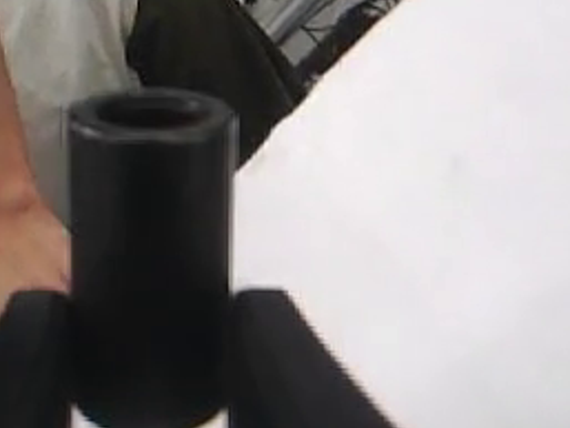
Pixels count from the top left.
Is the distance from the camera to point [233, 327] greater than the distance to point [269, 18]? no
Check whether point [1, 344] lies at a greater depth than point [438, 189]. no
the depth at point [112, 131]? around 0.108m
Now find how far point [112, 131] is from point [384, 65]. around 0.581m
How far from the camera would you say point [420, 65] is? around 0.644m
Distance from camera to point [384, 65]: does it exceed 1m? no
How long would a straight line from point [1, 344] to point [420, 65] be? around 0.563m
